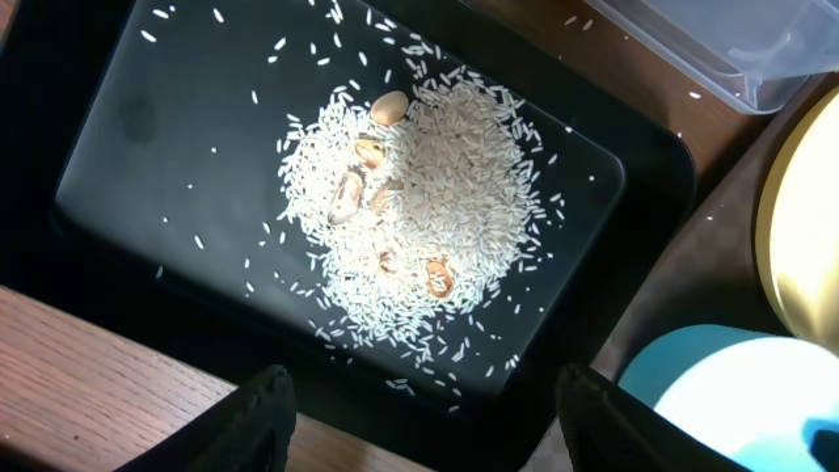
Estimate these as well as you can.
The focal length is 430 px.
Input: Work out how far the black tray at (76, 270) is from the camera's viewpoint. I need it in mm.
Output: 198 millimetres
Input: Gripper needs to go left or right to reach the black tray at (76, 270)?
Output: left
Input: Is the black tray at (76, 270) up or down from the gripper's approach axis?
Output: down
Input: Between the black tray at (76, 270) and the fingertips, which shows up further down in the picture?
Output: the fingertips
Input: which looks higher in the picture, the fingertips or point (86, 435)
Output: the fingertips
